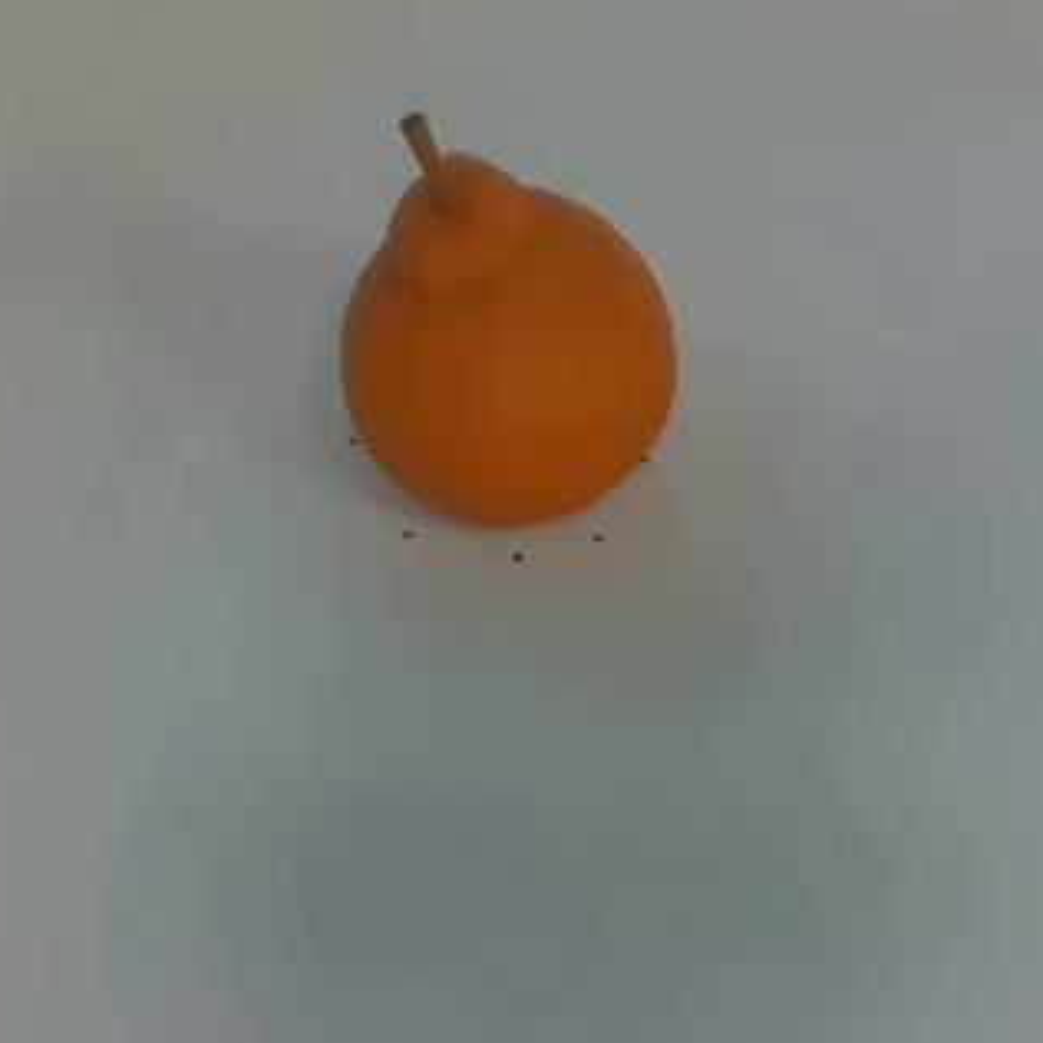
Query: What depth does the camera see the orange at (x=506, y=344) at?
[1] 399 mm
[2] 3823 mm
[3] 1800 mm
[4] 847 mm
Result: 1
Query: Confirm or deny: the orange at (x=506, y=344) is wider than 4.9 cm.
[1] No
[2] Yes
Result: 2
